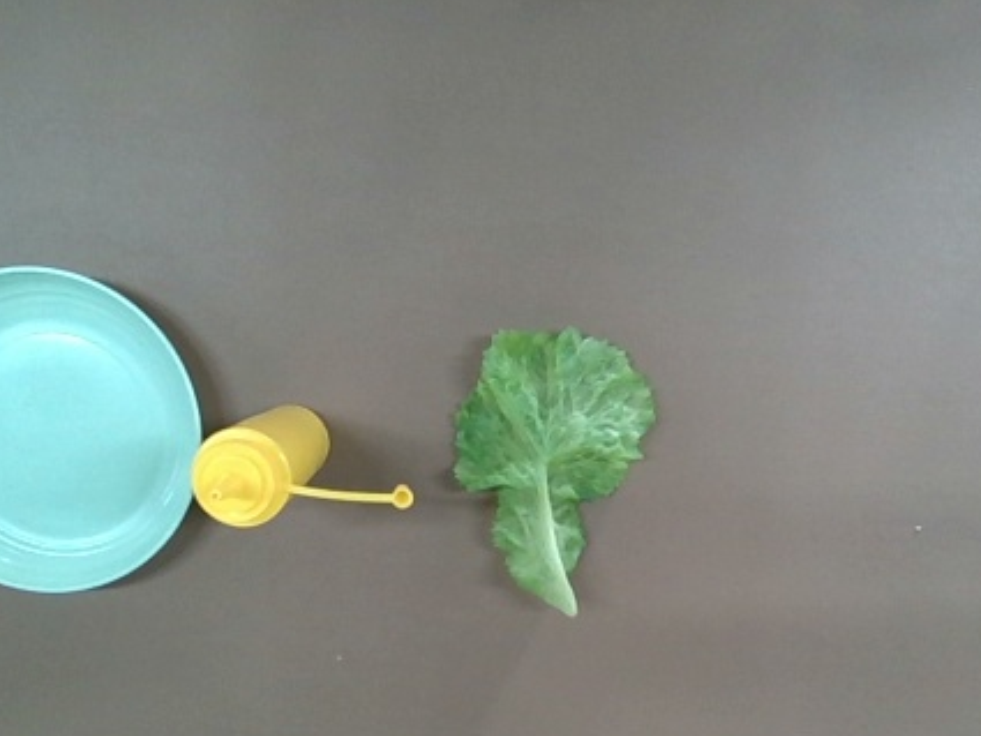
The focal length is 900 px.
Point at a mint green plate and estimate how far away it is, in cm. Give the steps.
Pixel: (38, 414)
Endpoints: (11, 587), (62, 270)
Size in pixels = √((62 - 11)² + (587 - 270)²) = 321 px
Actual size ≈ 19.9 cm
Depth = focal length · actual size / size in pixels = 900 · 19.9 / 321 = 55.8 cm
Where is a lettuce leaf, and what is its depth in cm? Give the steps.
Pixel: (557, 418)
Endpoints: (501, 549), (589, 338)
Size in pixels = √((589 - 501)² + (549 - 338)²) = 229 px
Actual size ≈ 13.9 cm
Depth = focal length · actual size / size in pixels = 900 · 13.9 / 229 = 54.6 cm
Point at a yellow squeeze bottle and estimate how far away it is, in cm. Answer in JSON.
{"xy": [259, 464], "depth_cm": 41.4}
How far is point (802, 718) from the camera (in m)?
0.59
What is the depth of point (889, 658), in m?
0.58
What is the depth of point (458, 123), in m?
0.53
